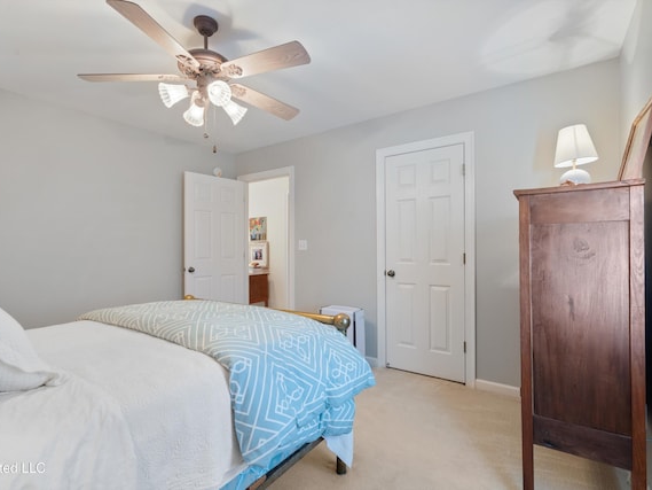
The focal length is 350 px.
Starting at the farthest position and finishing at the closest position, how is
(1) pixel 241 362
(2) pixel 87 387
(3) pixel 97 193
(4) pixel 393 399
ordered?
(3) pixel 97 193, (4) pixel 393 399, (1) pixel 241 362, (2) pixel 87 387

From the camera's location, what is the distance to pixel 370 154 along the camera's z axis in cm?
337

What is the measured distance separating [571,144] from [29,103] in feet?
13.1

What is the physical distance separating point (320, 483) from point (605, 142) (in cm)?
273

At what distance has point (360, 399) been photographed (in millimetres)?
2586

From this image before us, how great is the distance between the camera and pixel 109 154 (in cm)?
321

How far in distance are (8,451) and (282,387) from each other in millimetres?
736

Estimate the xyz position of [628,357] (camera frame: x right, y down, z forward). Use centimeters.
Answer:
(118, 44, 141)

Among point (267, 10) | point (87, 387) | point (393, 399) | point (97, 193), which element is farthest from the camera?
point (97, 193)

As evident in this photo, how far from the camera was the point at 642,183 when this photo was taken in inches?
54.3

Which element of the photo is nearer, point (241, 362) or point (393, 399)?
point (241, 362)

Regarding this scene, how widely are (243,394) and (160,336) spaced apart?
53 cm

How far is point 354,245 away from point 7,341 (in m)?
2.81

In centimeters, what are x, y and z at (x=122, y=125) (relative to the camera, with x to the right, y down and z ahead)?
(-197, -115, 329)

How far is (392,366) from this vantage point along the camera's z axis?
3275mm

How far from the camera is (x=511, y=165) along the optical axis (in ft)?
8.86

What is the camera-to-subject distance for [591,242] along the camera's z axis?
147 centimetres

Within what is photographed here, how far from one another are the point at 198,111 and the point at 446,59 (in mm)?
1624

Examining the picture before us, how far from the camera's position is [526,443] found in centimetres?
160

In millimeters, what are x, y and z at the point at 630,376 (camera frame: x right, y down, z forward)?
(1181, 511, 1400)

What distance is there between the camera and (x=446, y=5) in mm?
1801

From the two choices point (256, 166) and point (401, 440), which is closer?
point (401, 440)

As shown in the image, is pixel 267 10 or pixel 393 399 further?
pixel 393 399
